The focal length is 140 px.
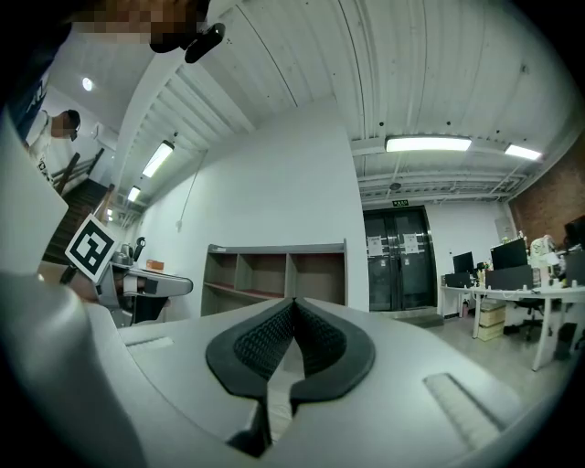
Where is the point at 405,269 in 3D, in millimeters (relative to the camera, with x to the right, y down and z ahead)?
(2408, 853, 2507)

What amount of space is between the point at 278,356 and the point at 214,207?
136.5 cm

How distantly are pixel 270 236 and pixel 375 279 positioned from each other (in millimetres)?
2860

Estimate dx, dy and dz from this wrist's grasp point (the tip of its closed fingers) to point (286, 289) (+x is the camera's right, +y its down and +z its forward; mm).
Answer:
(-33, 200, 458)

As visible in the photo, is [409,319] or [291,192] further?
[409,319]

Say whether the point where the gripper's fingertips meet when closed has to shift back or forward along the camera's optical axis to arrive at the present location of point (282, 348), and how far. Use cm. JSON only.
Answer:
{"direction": "back", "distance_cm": 1.9}

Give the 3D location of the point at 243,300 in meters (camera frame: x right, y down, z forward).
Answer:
(-0.321, 0.430, 0.767)

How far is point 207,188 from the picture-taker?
4.477ft

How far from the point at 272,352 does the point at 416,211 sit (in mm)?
4007

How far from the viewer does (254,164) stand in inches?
44.50

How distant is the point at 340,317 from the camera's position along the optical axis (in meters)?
0.075

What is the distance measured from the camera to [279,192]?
91.3 cm

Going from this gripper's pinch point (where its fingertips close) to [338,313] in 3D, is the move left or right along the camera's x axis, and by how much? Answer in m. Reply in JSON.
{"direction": "right", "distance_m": 0.035}

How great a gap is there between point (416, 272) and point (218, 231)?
365.4cm

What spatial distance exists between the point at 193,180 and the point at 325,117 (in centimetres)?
186.4

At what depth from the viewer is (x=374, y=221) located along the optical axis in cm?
307.6

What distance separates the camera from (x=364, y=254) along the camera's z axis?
60.5 centimetres

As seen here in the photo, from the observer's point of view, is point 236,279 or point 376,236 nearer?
point 236,279

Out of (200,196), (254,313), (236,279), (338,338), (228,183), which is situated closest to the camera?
(338,338)

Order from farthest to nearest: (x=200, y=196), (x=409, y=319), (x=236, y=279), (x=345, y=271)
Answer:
(x=409, y=319), (x=200, y=196), (x=236, y=279), (x=345, y=271)

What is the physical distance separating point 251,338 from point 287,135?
4.562 ft

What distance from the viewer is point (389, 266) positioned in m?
2.659

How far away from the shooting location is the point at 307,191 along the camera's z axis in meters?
0.830

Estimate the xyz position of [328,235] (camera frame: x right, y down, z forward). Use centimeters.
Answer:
(16.9, 2.5, 69.9)

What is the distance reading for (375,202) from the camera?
275.5 centimetres

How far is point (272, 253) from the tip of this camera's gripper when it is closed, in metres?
0.558
